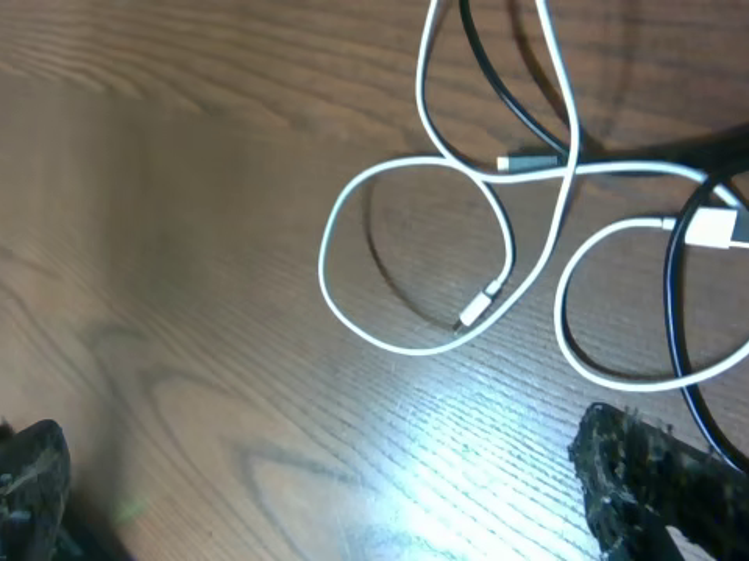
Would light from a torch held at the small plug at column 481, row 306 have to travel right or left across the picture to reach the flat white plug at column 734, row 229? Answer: Right
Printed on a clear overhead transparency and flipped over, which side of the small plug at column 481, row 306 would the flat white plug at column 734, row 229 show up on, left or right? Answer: Left
